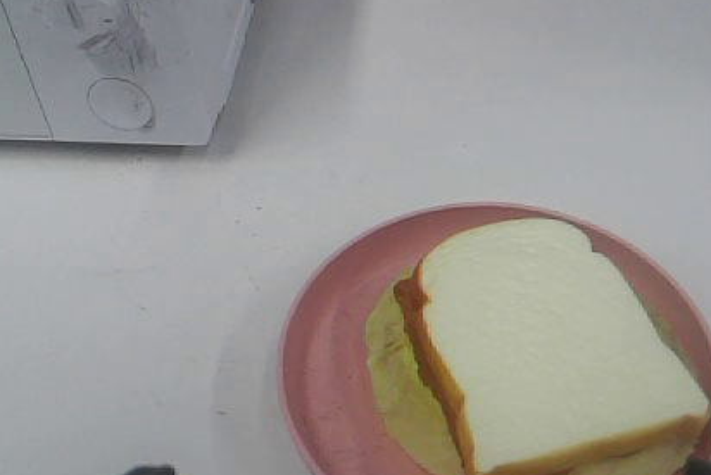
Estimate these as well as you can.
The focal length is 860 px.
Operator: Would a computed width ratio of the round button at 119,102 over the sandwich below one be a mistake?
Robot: no
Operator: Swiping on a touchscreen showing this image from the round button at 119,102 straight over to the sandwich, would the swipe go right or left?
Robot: right
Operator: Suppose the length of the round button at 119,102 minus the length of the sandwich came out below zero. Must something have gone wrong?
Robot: no
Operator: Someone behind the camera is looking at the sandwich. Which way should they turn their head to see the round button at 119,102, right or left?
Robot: left
